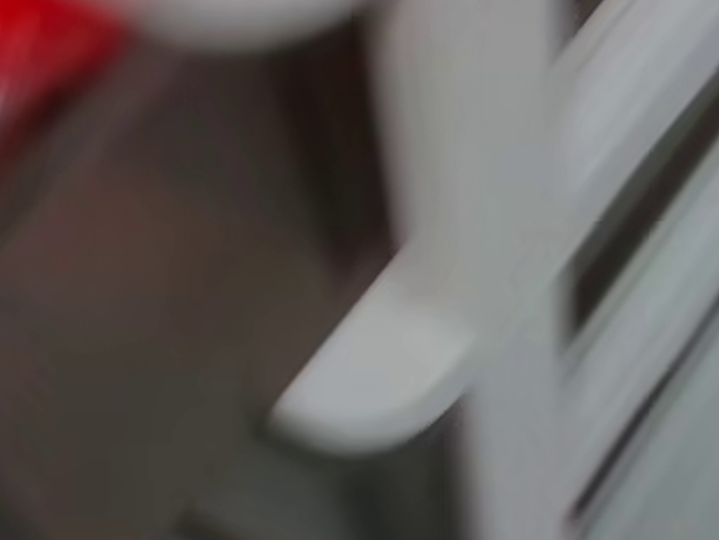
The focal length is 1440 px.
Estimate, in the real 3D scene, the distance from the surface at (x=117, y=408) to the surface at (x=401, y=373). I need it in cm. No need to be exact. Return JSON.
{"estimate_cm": 5}

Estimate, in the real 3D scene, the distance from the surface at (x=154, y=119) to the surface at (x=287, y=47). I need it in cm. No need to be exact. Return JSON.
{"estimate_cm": 2}

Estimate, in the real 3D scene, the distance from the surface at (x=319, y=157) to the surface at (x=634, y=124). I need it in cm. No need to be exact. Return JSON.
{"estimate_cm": 8}

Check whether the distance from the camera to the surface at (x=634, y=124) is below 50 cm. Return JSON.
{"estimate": true}

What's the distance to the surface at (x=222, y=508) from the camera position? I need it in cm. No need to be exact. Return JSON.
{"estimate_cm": 30}

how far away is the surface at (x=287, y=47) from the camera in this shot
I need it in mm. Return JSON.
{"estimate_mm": 189}

